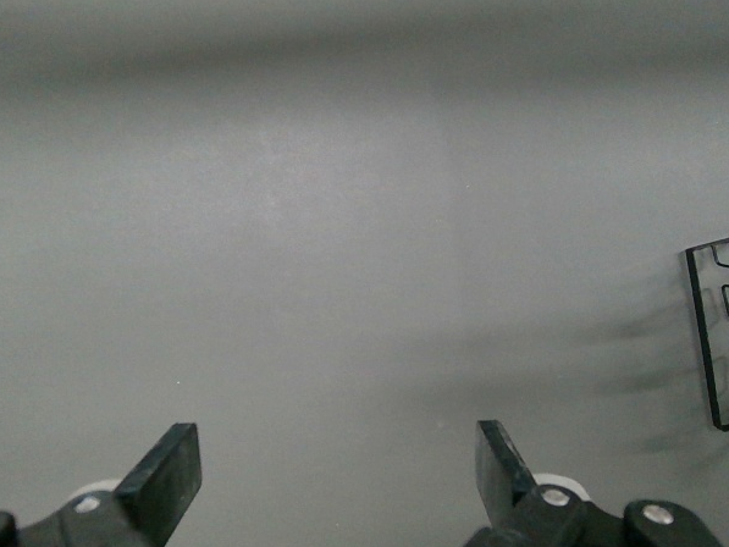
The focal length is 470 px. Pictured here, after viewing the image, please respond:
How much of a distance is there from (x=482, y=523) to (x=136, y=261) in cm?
53.7

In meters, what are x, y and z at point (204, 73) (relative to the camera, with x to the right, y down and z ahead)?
(-0.189, -0.236, 0.557)

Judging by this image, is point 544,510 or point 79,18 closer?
point 544,510

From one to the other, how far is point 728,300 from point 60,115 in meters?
0.830

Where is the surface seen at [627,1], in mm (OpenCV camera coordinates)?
(300, -311, 534)

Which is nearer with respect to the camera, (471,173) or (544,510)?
(544,510)

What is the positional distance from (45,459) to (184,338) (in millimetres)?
244

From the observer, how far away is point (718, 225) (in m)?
0.550

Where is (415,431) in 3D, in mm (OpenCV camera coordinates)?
(63, 195, 581)

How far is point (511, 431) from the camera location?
0.576 metres

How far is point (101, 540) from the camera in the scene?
0.089m

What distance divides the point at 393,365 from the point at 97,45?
52.0cm

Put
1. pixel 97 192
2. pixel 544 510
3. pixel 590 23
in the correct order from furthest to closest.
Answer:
1. pixel 97 192
2. pixel 590 23
3. pixel 544 510

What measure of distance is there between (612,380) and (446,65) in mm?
425

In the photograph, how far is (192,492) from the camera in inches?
5.78

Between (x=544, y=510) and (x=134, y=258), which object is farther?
(x=134, y=258)

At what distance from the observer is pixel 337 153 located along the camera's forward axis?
0.559 metres

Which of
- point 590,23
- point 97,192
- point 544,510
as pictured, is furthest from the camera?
point 97,192

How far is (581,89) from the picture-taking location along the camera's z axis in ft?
1.783

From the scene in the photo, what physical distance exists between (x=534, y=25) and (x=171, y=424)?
2.127 feet

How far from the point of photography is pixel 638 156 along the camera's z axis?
1.795 ft

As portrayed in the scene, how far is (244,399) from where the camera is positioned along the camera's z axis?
1.923 feet

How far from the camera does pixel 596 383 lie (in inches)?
22.40
